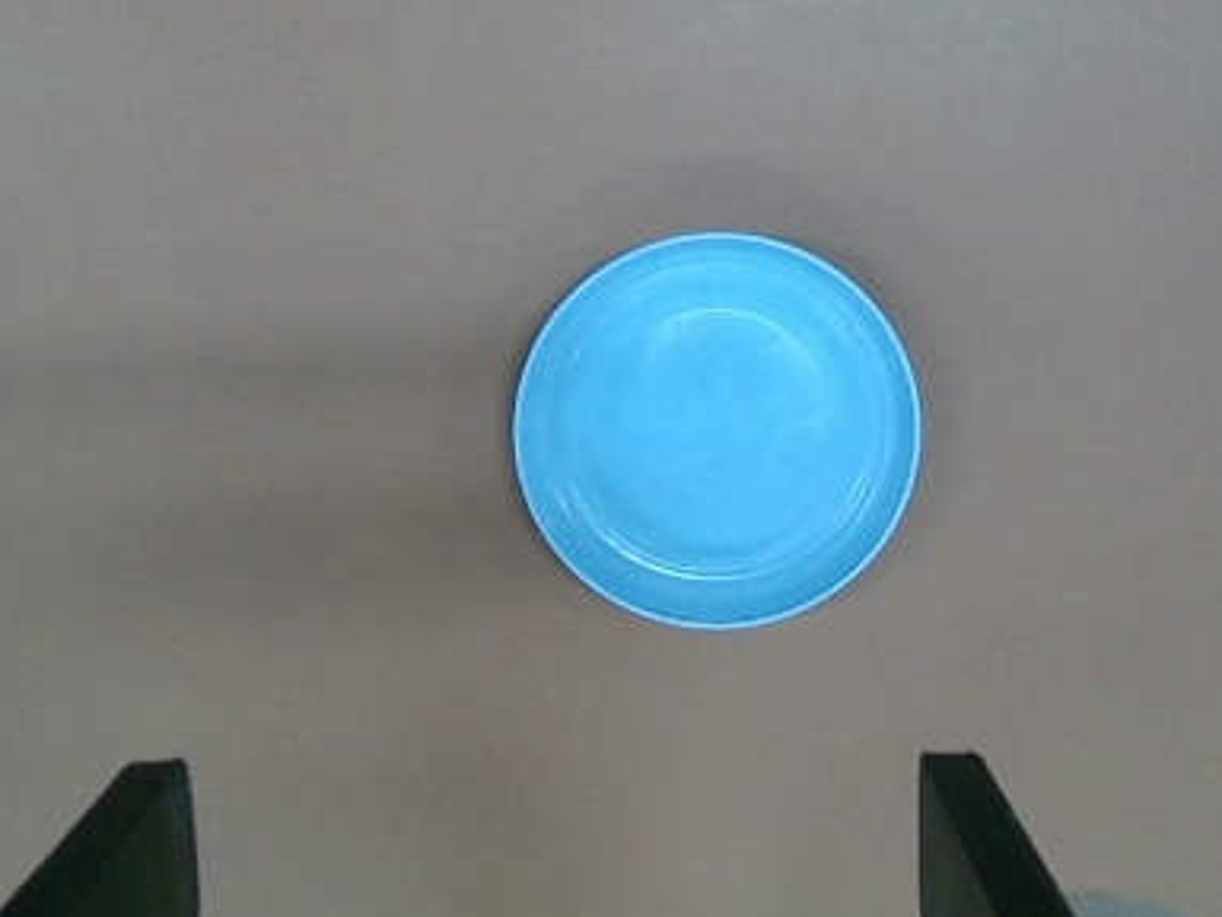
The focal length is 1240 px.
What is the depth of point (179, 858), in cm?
14.8
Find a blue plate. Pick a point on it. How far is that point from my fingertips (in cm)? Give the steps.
Where the fingertips would meet: pixel (556, 778), depth: about 16.4 cm
Blue plate: pixel (714, 431), depth: about 61.4 cm
Ahead = object depth - fingertip depth = 61.4 - 16.4 = 45.0 cm
Right of the fingertips: about 4.9 cm
Down from the fingertips: about -0.9 cm
Distance = sqrt(ahead^2 + right^2 + down^2) = sqrt(45.0^2 + 4.9^2 + (-0.9)^2) = 45.3 cm
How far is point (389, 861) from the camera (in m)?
0.658
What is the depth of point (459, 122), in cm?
60.1
